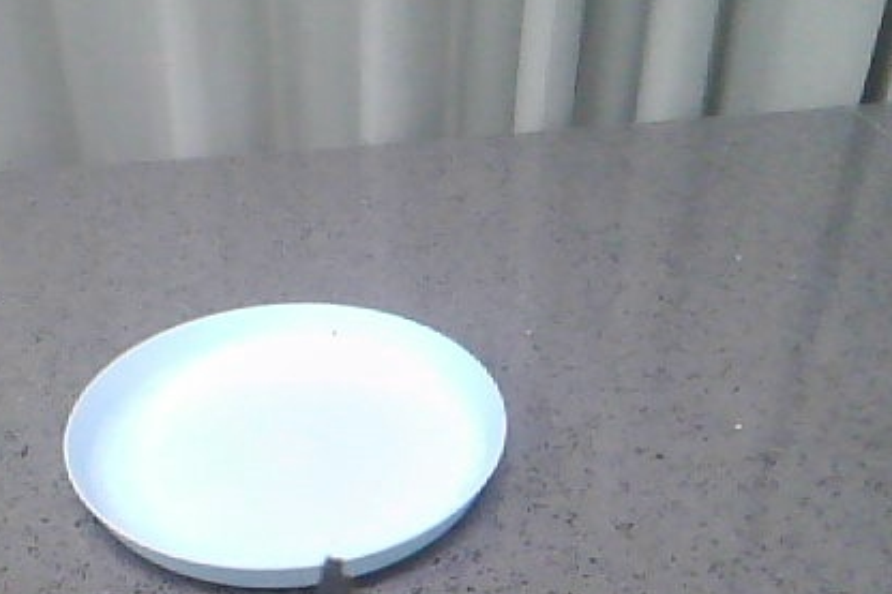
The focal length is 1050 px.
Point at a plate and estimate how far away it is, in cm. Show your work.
Position in the image: (262, 442)
Endpoints: (65, 446), (502, 446)
Apparent span = 502 - 65 = 437 px
True span: about 18.0 cm
Distance from the camera = focal length * true span / apparent span = 1050 * 18.0 / 437 = 43.2 cm
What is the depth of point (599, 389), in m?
0.482
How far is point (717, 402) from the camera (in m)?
0.467
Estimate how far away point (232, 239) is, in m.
0.627
